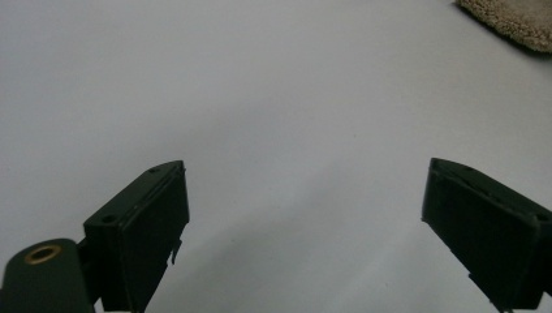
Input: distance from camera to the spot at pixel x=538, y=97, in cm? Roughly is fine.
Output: 22 cm
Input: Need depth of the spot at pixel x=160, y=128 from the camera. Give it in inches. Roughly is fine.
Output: 7 in
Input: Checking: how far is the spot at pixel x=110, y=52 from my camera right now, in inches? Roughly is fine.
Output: 8 in
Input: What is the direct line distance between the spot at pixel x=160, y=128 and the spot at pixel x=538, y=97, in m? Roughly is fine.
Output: 0.28 m
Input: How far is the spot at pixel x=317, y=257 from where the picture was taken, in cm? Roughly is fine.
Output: 13 cm
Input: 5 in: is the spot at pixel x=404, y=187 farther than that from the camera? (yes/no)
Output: Yes
